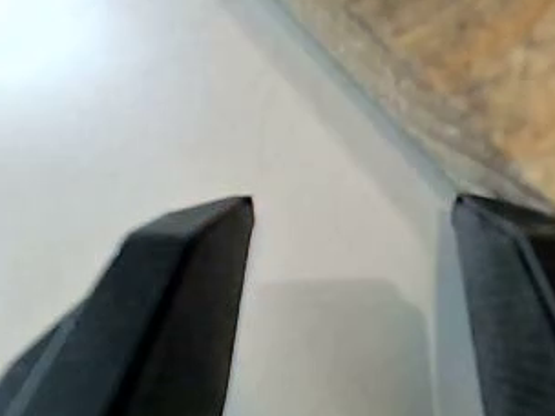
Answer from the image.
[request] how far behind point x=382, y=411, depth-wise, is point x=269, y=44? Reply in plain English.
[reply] My estimate is 40 mm.
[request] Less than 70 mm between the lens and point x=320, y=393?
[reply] Nope.
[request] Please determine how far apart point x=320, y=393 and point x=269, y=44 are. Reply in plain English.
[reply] It comes to 84 mm.
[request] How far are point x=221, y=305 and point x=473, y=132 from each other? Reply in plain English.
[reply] 49 mm
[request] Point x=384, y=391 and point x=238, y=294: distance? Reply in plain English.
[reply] The distance is about 36 mm.
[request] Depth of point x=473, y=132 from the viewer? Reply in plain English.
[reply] The depth is 90 mm.
